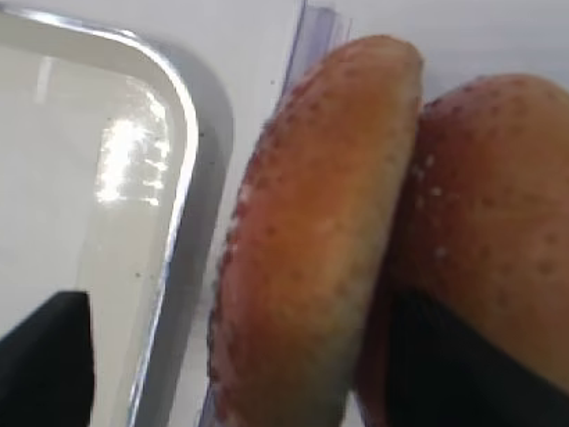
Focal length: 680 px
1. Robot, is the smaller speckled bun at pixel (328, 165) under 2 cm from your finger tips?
No
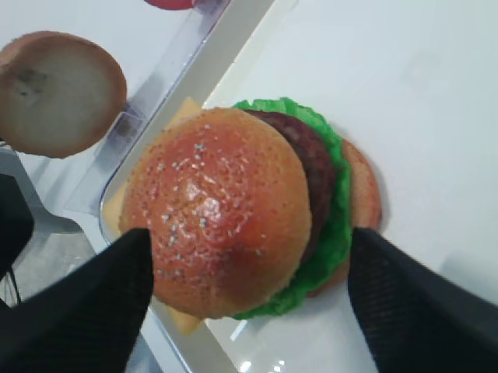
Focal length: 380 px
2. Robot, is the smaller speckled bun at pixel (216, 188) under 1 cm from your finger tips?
No
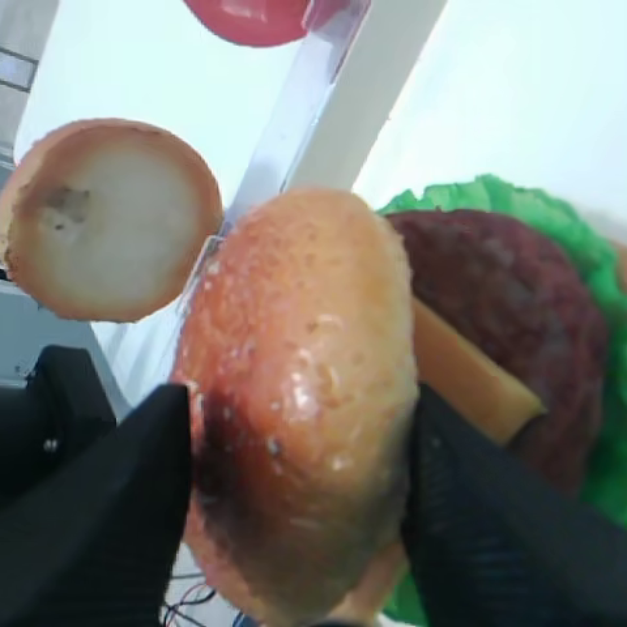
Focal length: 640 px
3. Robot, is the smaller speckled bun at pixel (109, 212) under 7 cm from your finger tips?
No
